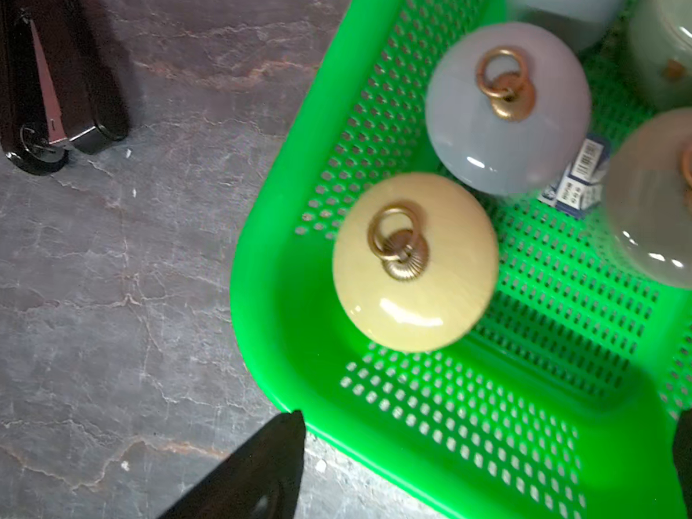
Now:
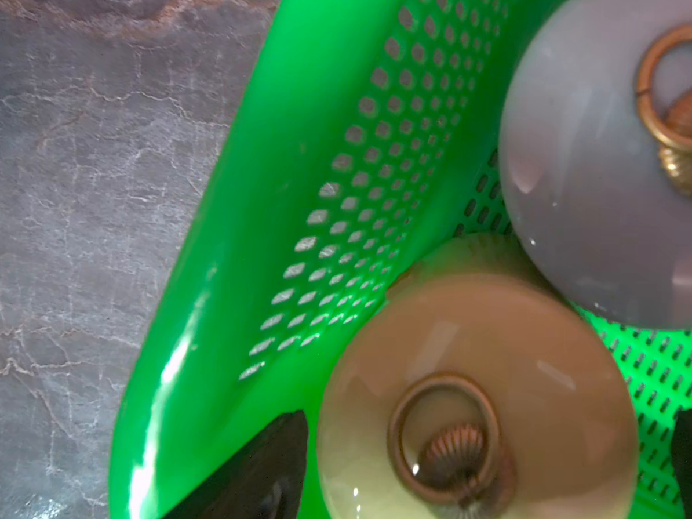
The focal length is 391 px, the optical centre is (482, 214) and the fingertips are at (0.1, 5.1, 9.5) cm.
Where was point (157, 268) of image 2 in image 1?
[231, 228]
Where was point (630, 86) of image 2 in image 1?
[474, 74]
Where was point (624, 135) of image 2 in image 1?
[474, 95]
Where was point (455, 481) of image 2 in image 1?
[398, 250]
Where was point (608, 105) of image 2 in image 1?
[466, 83]
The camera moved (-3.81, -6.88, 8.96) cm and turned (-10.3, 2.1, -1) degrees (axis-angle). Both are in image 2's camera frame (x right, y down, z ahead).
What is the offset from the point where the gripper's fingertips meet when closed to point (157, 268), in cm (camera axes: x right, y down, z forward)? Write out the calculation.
Match in image 1: (231, 228)
Lens distortion: small
With the camera's turn undone = (231, 228) rotated by (10.3, -2.1, 1) degrees = (208, 152)
Parallax in y = 152 − 268 = -116 px
Pixels from centre = 152 − 214 = -62 px
Depth = (focal length × move down − pixels from centre × move ahead) ÷ parallax = (391 × (-6.88) − (-62) × 8.96) ÷ (-116) = (-2690.08 − (-555.52)) ÷ (-116) = -2134.56 ÷ (-116) = 18.4 cm
Right of the camera = (x − centre x) × depth ÷ focal length = (157 − 482) × 18.4 ÷ 391 = -15.3 cm
Down from the camera = (y − centre y) × depth ÷ focal length = (268 − 214) × 18.4 ÷ 391 = 2.5 cm
Offset = (right, down, depth) − fingertips = (-15.3, 2.5, 18.4) − (0.1, 5.1, 9.5) = (-15.4, -2.6, 8.9) cm
Is that point where the fingertips would close? no
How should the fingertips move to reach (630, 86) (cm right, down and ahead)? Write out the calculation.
Match in image 1: (474, 74)
Lens distortion: small
With the camera's turn undone = (474, 74) rotated by (10.3, -2.1, 1) degrees = (462, -12)
Parallax in x = 462 − 630 = -168 px
Pixels from centre = 462 − 482 = -20 px
Depth = (focal length × move right − pixels from centre × move ahead) ÷ parallax = (391 × (-3.81) − (-20) × 8.96) ÷ (-168) = (-1489.71 − (-179.2)) ÷ (-168) = -1310.51 ÷ (-168) = 7.8 cm
Right of the camera ≈ 3.0 cm
Down from the camera ≈ -2.4 cm
Offset = (right, down, depth) − fingertips = (3.0, -2.4, 7.8) − (0.1, 5.1, 9.5) = (2.9, -7.5, -1.7) cm
Is that point where the fingertips would close? no
